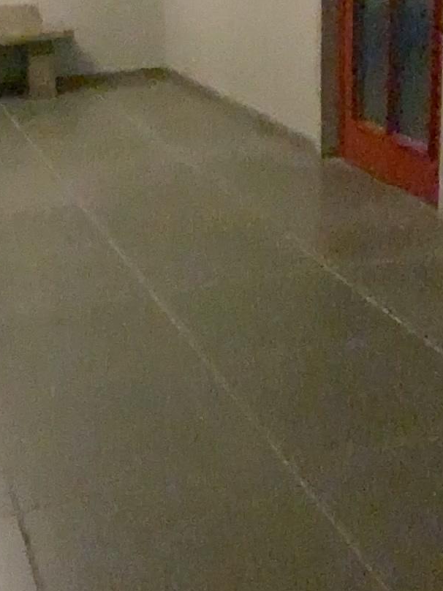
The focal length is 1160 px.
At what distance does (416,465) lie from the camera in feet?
9.62

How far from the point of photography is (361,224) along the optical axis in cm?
475

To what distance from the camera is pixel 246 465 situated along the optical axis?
296cm

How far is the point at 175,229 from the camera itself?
481 centimetres

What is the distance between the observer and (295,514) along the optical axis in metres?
2.73

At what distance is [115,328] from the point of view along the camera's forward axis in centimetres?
383

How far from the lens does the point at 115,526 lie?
2695 mm
